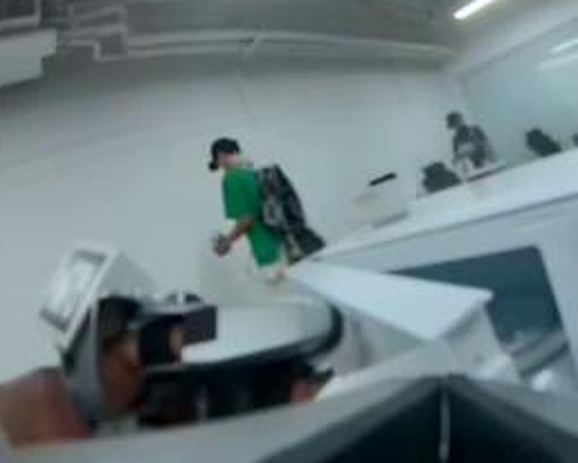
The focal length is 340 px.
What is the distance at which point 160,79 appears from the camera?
3270 mm

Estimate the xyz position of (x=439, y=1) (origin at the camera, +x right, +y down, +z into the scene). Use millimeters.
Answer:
(2157, -3885, 4528)

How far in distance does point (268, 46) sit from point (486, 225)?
12.439 feet

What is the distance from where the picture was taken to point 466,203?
0.308 meters

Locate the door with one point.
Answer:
(387, 302)

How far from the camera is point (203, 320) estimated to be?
0.181 meters

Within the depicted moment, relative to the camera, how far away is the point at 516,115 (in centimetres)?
432.2

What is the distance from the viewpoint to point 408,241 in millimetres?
301

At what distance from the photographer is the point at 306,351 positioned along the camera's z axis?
0.170 meters

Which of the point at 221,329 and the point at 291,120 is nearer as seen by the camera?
the point at 221,329

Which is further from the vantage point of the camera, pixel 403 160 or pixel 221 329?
pixel 403 160

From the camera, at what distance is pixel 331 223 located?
144.68 inches

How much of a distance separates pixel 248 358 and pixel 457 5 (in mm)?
6159

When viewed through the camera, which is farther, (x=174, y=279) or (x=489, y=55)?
(x=489, y=55)

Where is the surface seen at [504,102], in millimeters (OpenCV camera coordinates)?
(3318, -2156, 4431)

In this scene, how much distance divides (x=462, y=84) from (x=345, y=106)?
265.2 centimetres

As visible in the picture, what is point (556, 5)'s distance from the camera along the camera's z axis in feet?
10.480

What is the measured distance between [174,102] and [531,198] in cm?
354.4
